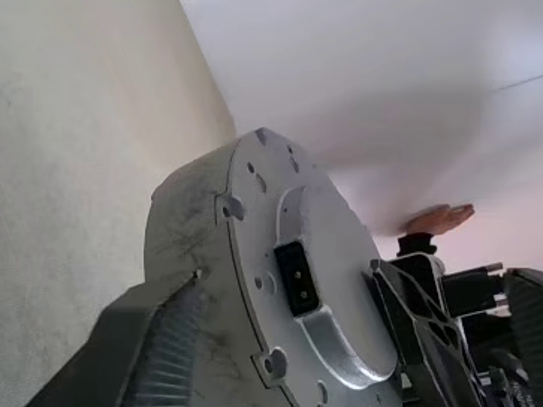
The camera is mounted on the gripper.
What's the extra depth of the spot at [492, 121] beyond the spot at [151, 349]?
84.1 cm
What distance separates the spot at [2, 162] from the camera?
20.5 cm
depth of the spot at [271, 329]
11.9 cm
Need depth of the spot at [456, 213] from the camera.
110.0 cm
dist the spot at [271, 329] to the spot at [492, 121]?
88.1 cm
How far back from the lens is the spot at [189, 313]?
9.2 cm
